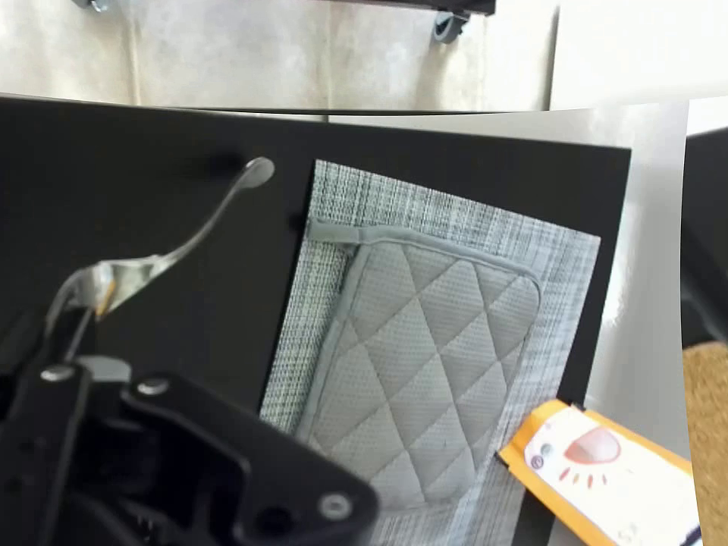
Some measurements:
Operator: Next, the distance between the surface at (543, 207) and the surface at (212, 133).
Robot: 6.7 inches
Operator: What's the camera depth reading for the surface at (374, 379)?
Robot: 4.6 inches
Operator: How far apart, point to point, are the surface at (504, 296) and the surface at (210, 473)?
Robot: 9.2 inches
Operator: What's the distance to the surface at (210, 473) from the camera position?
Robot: 3.6 inches
